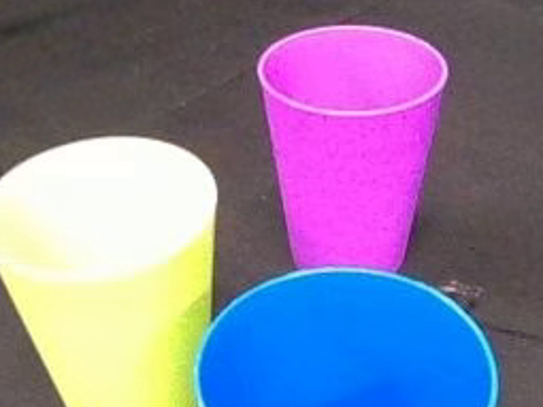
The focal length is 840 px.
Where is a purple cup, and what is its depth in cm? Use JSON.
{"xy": [348, 90], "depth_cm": 31.9}
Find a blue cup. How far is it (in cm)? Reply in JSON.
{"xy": [343, 380], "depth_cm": 21.8}
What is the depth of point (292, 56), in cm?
30.4
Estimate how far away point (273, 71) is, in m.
0.293
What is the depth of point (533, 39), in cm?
47.2
